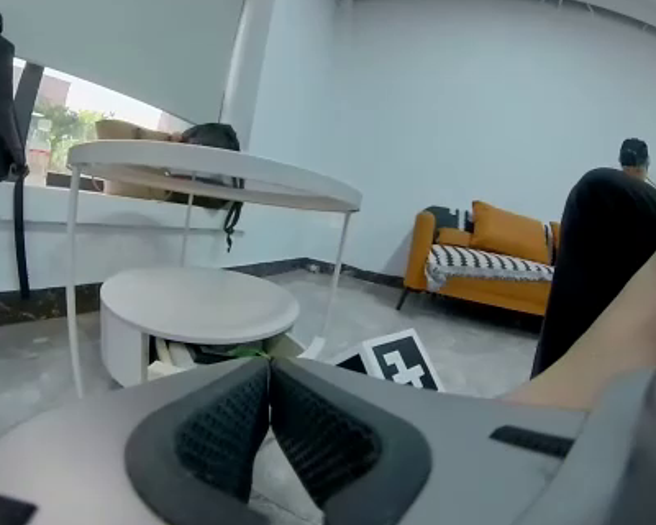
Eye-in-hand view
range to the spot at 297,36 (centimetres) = 129.1
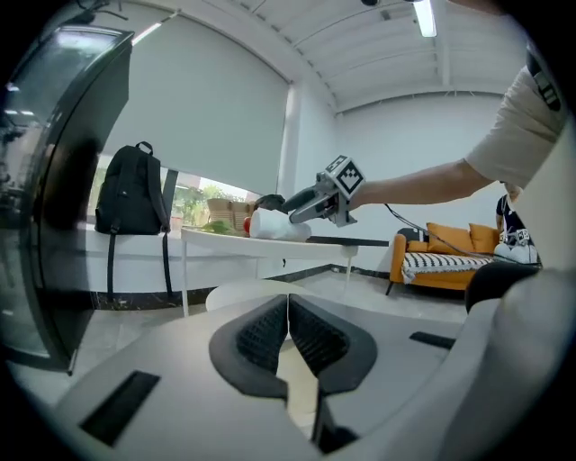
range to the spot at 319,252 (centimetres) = 23.7
